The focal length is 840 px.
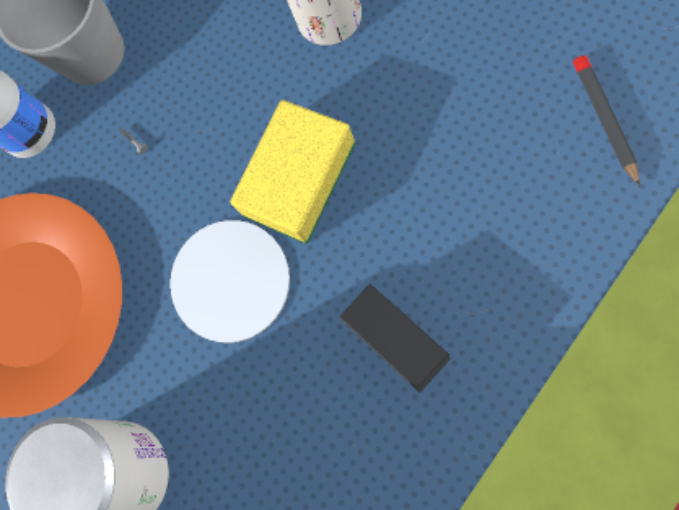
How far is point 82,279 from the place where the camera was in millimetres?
657

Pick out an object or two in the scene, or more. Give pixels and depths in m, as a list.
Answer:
- sponge (293, 171): 0.614 m
- box (394, 338): 0.579 m

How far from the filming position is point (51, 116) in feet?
2.266

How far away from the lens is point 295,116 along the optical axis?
623 millimetres

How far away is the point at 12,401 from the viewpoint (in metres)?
0.636

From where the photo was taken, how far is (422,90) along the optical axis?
655mm

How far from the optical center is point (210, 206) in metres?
0.660
